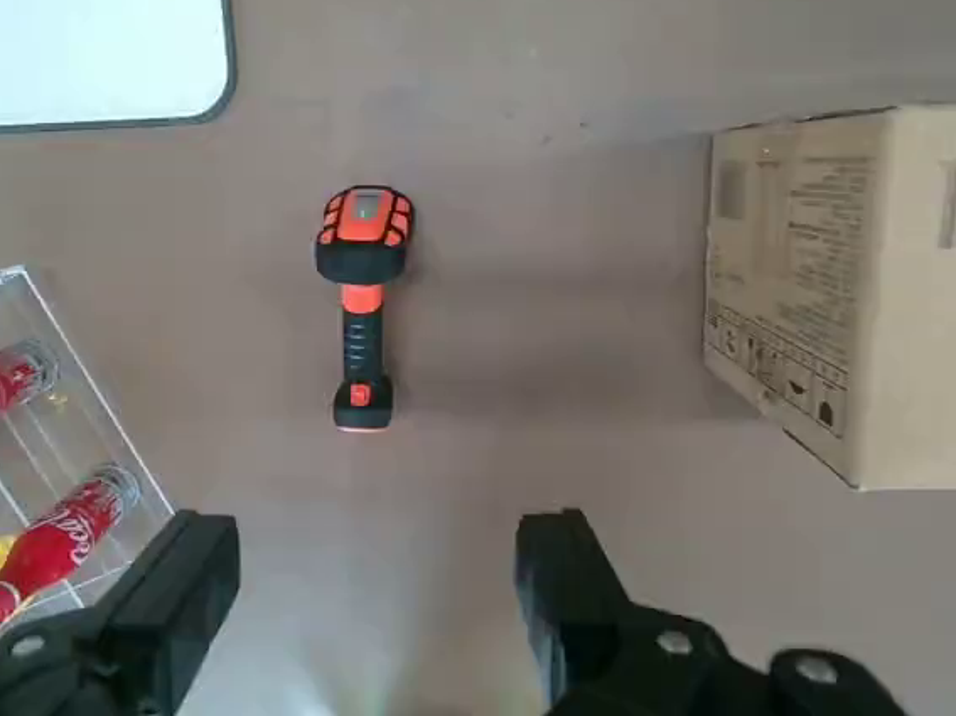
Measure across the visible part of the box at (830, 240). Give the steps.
True span: about 19.7 cm
Edges: (830, 117), (830, 465)
Apparent span = 465 - 117 = 348 px
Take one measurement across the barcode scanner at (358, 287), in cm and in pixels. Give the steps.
True span: about 19.9 cm
Edges: (342, 428), (370, 185)
Apparent span = sqrt((370 - 342)^2 + (428 - 185)^2) = 245 px
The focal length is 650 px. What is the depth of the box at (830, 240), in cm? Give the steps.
Distance from the camera = focal length * true span / apparent span = 650 * 19.7 / 348 = 36.8 cm
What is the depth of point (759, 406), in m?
0.460
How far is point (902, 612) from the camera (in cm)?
62.5
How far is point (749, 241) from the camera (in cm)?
46.3
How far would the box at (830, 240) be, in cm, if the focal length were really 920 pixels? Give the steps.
Distance from the camera = focal length * true span / apparent span = 920 * 19.7 / 348 = 52.1 cm
